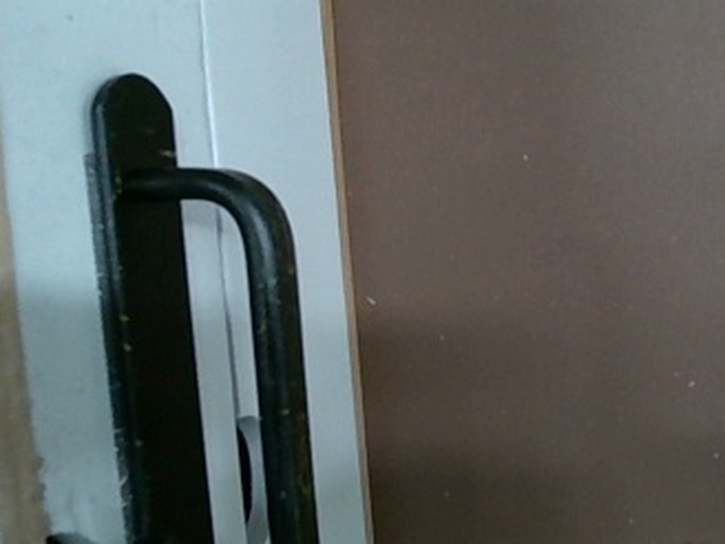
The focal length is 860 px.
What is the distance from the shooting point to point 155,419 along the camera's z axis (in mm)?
189

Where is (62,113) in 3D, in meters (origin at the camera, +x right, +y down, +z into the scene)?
(-0.056, -0.030, 0.172)

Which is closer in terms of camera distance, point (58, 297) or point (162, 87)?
point (58, 297)

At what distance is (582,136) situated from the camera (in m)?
0.32

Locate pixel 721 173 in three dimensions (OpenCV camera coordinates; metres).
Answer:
(0.133, -0.037, 0.302)

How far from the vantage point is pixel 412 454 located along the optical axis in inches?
13.65

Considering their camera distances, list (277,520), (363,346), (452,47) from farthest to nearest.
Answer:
(363,346) → (452,47) → (277,520)

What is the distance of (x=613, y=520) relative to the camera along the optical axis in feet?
1.07

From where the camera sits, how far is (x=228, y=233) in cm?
22.8

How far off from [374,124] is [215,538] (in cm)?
18.0

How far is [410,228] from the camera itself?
338 millimetres

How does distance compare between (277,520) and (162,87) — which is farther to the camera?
(162,87)

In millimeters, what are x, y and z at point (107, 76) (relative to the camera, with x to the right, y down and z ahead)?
(-52, -41, 187)

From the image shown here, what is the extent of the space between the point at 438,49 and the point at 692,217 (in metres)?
0.12

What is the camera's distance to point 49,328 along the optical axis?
16.6 cm

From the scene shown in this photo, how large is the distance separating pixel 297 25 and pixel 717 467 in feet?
0.74

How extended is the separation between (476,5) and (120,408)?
0.21 metres

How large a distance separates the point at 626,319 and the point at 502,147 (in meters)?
0.08

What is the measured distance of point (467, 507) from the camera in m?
0.34

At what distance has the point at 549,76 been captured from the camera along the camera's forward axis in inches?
12.48

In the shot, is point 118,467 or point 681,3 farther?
point 681,3

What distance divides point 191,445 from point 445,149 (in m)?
0.17

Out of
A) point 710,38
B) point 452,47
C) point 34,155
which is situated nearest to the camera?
point 34,155
